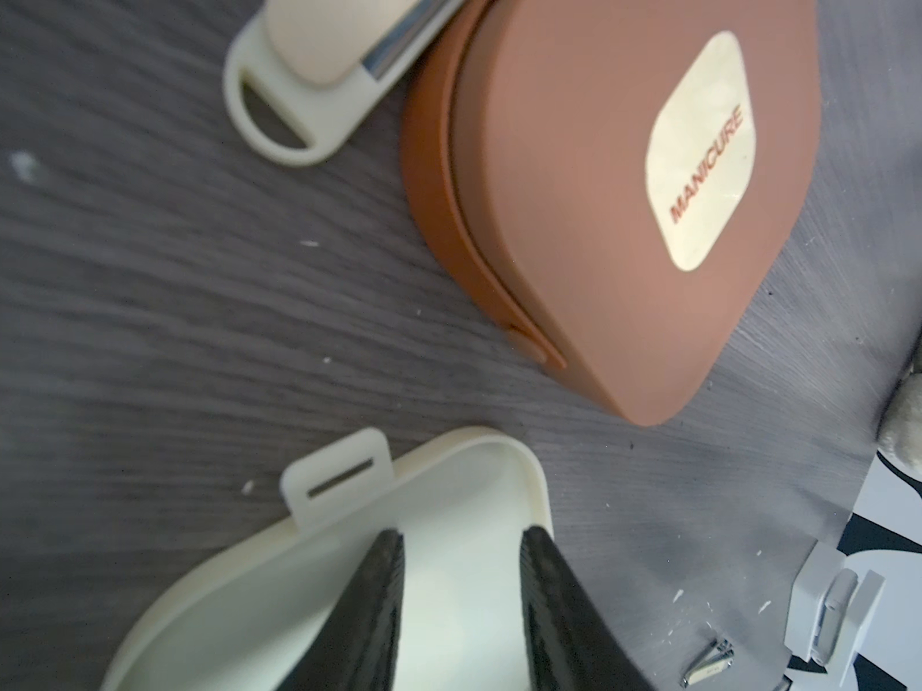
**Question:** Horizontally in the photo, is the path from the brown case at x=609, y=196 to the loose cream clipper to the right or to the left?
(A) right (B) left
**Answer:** B

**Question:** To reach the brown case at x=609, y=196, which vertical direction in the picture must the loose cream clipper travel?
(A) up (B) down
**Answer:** B

